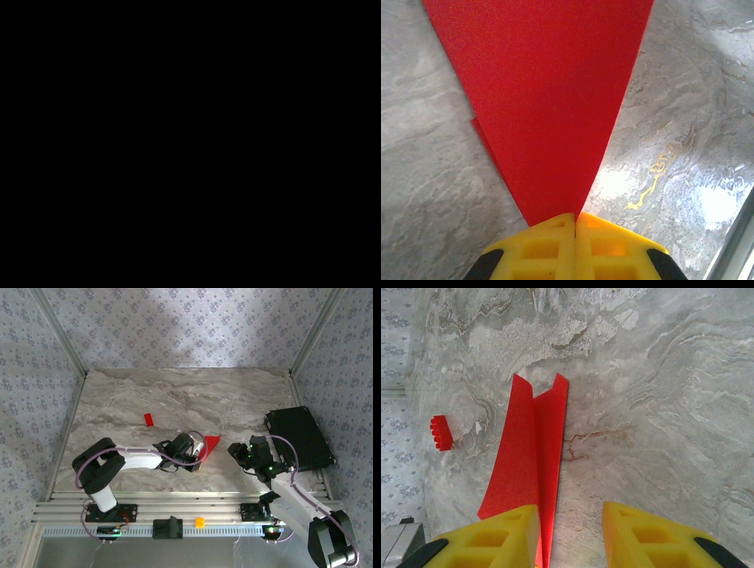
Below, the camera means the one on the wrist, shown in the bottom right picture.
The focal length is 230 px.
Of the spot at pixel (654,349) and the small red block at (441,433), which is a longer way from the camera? The small red block at (441,433) is more distant.
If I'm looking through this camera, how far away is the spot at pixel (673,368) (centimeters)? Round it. Looks like 12 centimeters.
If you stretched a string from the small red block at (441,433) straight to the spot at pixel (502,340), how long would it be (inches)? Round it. Roughly 10 inches.
